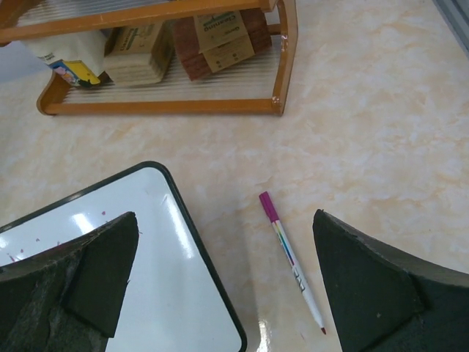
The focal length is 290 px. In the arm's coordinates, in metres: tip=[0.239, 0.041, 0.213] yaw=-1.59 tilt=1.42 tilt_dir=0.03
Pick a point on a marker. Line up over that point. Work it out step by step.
Marker: pixel (266, 201)
Spot straight below the gripper: (282, 287)
Error right in the image ≈ -0.011 m
Error up in the image ≈ 0.102 m
Image right, in the arm's axes = (cos(yaw), sin(yaw)) = (cos(-1.59), sin(-1.59)) = (-0.019, -1.000)
Image up, in the arm's axes = (-sin(yaw), cos(yaw)) = (1.000, -0.019)
Move = error right × image right + error up × image up = -0.011 × (-0.019, -1.000) + 0.102 × (1.000, -0.019) = (0.102, 0.009) m
New position = tip + move = (0.239, 0.041) + (0.102, 0.009) = (0.341, 0.050) m
Distance to move = √(0.102² + 0.009²) = 0.102 m
Lined up to begin with (within 0.02 m)? 0.102 ≥ 0.02, so no
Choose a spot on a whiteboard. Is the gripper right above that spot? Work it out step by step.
Whiteboard: pixel (176, 307)
Spot straight below the gripper: (282, 287)
Error right in the image ≈ -0.095 m
Error up in the image ≈ -0.026 m
Image right, in the arm's axes = (cos(yaw), sin(yaw)) = (cos(-1.59), sin(-1.59)) = (-0.019, -1.000)
Image up, in the arm's axes = (-sin(yaw), cos(yaw)) = (1.000, -0.019)
Move = error right × image right + error up × image up = -0.095 × (-0.019, -1.000) + (-0.026) × (1.000, -0.019) = (-0.024, 0.095) m
New position = tip + move = (0.239, 0.041) + (-0.024, 0.095) = (0.215, 0.136) m
Distance to move = √((-0.024)² + 0.095²) = 0.098 m
Lined up (within 0.02 m)? 0.098 ≥ 0.02, so no
